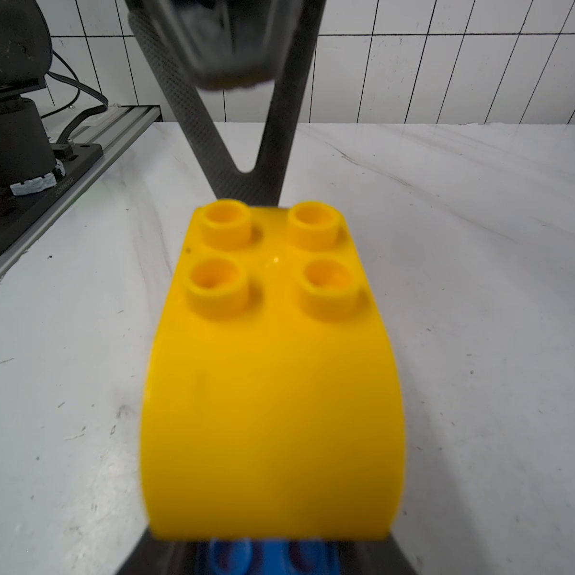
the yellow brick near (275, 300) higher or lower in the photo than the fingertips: higher
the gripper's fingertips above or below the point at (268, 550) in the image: above
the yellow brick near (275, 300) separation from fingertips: 7 cm
